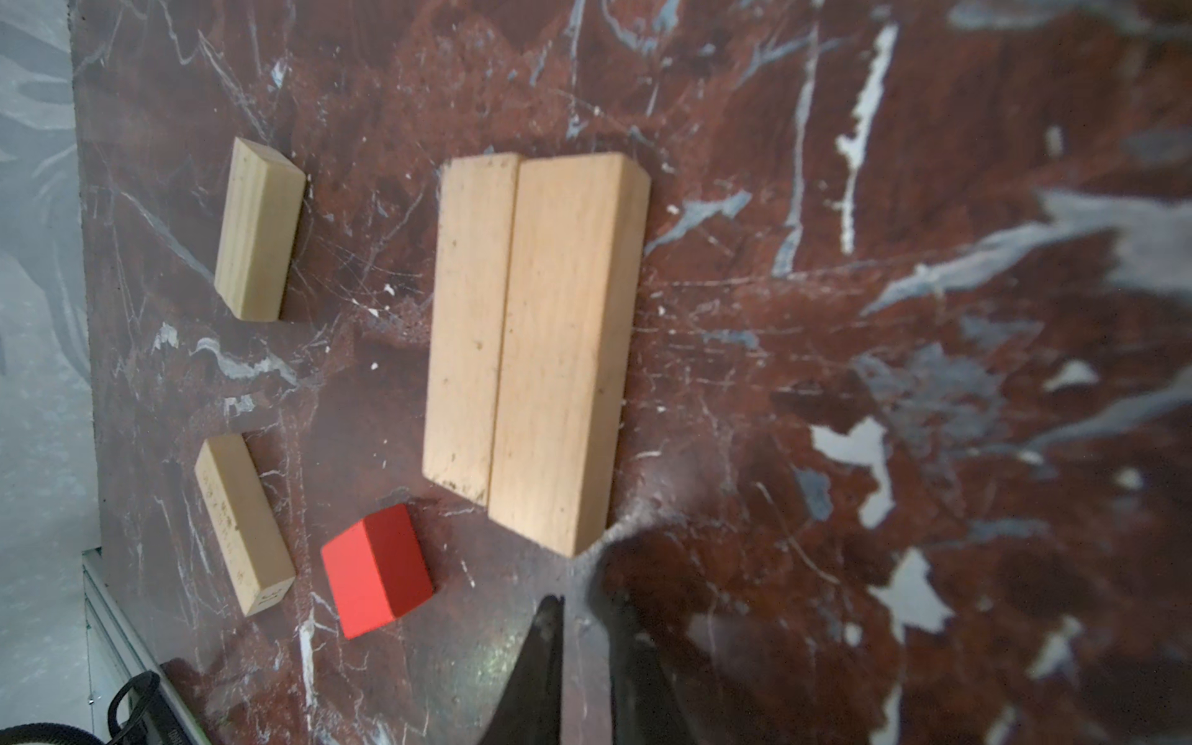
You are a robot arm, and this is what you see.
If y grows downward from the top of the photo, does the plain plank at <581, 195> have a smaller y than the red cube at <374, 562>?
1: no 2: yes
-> 2
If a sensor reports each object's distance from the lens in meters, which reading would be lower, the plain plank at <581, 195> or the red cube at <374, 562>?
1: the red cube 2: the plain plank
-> 2
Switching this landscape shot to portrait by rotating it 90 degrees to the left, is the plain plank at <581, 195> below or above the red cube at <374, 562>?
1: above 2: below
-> 1
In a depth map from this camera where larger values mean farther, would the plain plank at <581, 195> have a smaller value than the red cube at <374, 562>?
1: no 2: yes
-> 2
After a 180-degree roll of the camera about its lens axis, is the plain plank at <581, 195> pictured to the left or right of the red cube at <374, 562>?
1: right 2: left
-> 2
